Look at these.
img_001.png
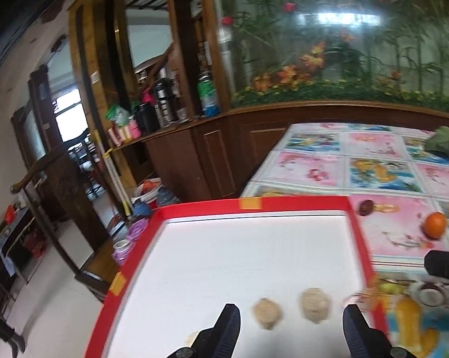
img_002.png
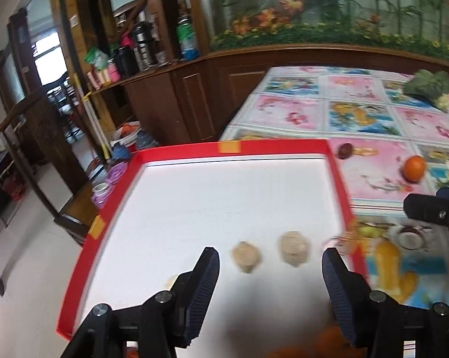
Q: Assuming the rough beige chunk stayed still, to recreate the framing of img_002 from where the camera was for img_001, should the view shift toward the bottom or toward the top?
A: toward the bottom
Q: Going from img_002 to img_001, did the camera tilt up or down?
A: up
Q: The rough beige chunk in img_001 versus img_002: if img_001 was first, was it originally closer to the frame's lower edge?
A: yes
